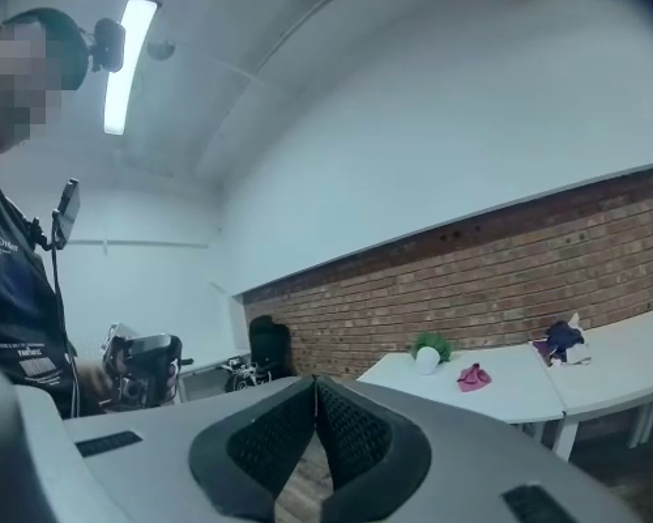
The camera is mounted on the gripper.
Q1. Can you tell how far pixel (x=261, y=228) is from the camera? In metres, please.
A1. 1.98

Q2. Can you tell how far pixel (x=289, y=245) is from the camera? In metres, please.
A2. 1.69

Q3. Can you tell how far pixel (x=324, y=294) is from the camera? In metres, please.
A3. 1.62

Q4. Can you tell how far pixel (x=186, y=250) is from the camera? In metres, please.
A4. 2.23

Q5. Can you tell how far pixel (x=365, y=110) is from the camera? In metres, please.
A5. 1.26

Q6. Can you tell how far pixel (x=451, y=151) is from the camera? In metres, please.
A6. 0.92

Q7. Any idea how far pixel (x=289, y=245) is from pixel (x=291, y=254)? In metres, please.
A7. 0.09

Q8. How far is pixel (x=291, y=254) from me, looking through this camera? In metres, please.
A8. 1.67

